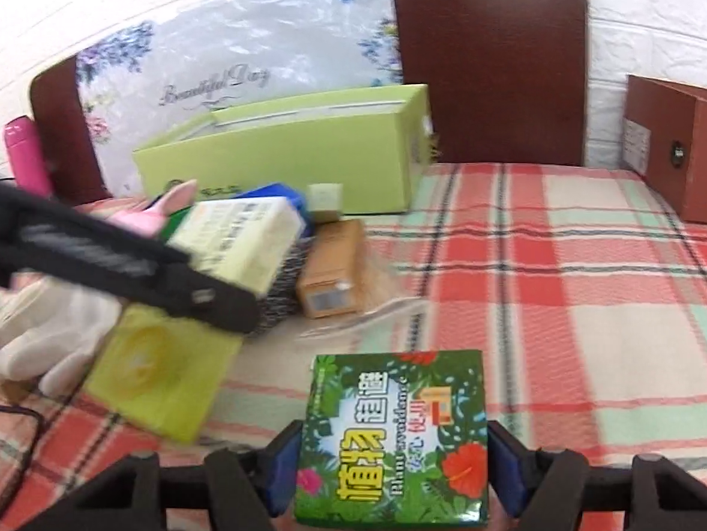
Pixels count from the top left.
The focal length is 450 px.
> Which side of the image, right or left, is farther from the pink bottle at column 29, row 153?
Right
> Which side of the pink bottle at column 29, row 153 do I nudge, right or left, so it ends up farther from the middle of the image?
Right
